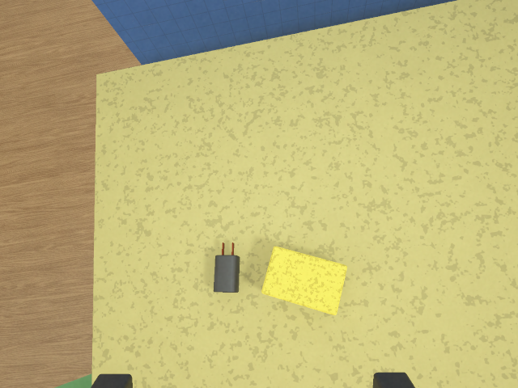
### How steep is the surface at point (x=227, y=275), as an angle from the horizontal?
About 0 deg.

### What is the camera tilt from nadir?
About 17 deg.

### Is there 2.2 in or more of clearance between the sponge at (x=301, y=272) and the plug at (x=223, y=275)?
Nope.

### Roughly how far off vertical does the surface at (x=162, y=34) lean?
About 0 deg.

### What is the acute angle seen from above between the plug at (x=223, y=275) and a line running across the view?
About 89 deg.

